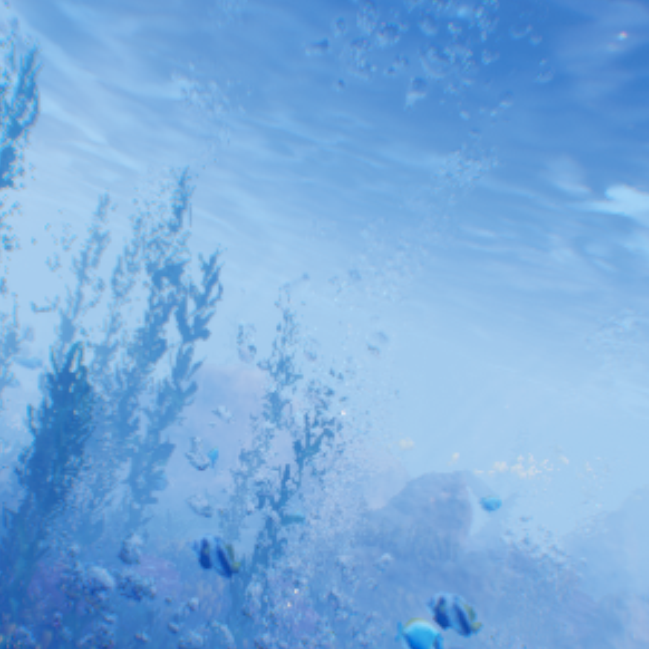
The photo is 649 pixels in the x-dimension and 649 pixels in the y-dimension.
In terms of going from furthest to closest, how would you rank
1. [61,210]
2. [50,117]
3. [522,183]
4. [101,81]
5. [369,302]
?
[61,210] > [369,302] > [50,117] > [101,81] > [522,183]

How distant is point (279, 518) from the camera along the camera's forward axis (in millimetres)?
12158

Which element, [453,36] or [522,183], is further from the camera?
[522,183]

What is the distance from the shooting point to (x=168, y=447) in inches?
604

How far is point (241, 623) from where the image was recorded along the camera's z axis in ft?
41.8

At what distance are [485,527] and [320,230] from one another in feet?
51.1

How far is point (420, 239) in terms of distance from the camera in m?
30.4

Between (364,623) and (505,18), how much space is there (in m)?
12.4

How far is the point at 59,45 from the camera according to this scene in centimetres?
2251

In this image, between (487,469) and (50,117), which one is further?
(487,469)

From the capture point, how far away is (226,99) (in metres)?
22.2

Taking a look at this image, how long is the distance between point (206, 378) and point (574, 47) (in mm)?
17316

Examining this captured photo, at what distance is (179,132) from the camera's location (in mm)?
27076

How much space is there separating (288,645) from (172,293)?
7583mm

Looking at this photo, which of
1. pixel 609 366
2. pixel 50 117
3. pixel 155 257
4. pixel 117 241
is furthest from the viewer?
pixel 117 241

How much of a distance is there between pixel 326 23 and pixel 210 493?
14.0m

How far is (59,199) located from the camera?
54586 millimetres

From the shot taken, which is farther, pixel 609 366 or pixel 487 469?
pixel 609 366

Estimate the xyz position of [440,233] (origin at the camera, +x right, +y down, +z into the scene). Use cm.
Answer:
(422, -312, 2838)

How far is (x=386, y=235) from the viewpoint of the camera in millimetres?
31485

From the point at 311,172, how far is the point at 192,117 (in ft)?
14.5

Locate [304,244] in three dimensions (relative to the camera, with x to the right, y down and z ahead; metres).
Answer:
(-1.24, -3.88, 39.41)

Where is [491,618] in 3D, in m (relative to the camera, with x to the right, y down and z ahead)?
(4.41, 7.85, 18.13)
